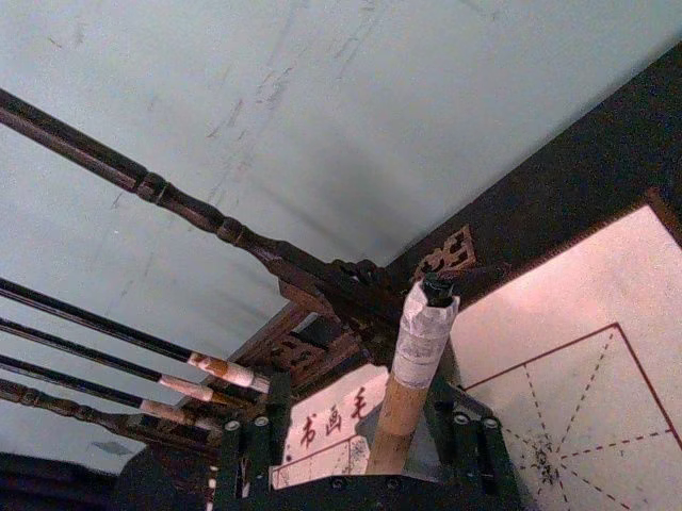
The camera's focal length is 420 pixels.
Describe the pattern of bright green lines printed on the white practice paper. The lines printed on the paper are dark red, not bright green.
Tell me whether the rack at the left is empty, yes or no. no, brushes are hanging there
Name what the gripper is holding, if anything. a wooden stick with a white-wrapped end
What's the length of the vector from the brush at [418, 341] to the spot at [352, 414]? 22.8 cm
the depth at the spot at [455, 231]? 32.7 cm
